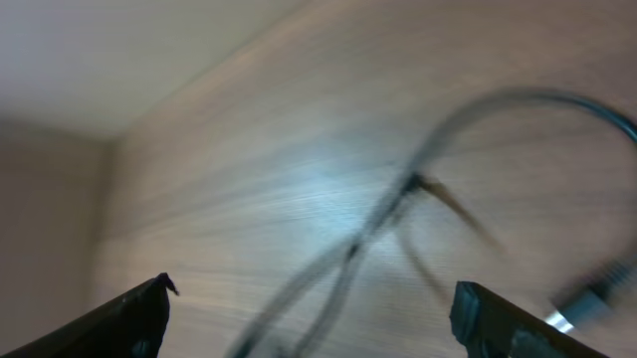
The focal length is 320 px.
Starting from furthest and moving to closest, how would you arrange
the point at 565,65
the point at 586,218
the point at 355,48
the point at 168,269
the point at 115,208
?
the point at 115,208
the point at 168,269
the point at 355,48
the point at 565,65
the point at 586,218

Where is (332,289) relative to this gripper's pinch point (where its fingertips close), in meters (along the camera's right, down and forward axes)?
(0.017, 0.071, 0.212)

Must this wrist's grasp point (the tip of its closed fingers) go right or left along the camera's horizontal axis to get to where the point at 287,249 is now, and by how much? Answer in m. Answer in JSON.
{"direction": "left", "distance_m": 0.031}

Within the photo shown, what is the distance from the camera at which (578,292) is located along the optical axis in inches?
7.45

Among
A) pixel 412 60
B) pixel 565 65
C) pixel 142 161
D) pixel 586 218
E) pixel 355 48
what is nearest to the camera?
pixel 586 218

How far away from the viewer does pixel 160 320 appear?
0.295 ft

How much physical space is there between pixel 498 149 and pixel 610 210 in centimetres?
7.2

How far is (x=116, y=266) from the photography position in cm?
69.4

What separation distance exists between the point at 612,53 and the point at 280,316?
35.0 centimetres

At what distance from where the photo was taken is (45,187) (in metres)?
0.788

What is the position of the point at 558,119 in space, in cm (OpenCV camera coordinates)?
(16.1, -3.9, 21.1)

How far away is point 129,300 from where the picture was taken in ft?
0.247

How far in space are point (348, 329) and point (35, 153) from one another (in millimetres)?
891

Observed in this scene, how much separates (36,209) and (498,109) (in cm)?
97.6

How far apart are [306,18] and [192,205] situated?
32.7 centimetres

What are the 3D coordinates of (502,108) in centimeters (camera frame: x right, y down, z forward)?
(13.7, -5.1, 23.5)

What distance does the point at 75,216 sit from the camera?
2.708ft

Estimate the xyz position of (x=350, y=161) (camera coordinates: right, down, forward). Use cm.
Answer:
(3.5, -1.7, 32.0)

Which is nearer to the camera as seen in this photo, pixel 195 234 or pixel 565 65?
pixel 565 65

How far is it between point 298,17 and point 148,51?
0.851ft

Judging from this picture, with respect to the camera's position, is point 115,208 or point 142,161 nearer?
point 142,161

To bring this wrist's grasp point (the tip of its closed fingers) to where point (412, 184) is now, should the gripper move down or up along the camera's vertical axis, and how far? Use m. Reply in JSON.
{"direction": "up", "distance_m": 0.030}

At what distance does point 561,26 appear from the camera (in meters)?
0.219

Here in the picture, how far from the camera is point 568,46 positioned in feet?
0.702

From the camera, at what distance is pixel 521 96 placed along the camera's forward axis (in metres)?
0.228

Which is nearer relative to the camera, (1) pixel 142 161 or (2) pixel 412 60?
(2) pixel 412 60

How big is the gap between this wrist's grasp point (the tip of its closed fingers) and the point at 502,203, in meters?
0.185
